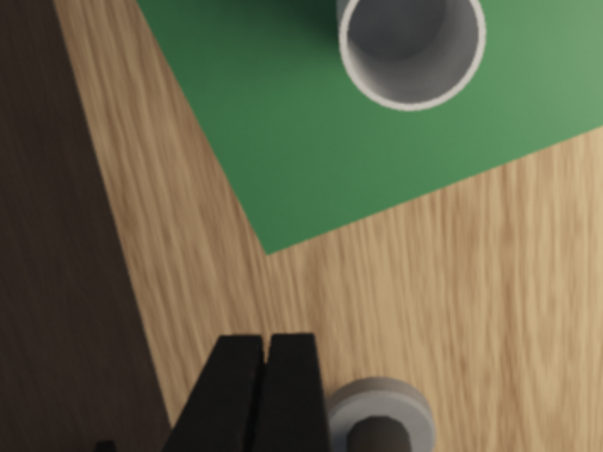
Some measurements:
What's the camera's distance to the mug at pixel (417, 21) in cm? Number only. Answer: 44.1
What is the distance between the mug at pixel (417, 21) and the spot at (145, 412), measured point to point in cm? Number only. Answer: 119.8
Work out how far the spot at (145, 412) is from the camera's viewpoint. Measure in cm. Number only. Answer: 146.5
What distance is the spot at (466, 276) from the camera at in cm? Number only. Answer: 51.8
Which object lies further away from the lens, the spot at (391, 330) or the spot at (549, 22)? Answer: spot at (391, 330)
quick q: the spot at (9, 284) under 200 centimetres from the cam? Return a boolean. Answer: true
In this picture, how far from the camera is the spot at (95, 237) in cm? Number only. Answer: 130.9
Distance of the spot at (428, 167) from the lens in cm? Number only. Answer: 48.4
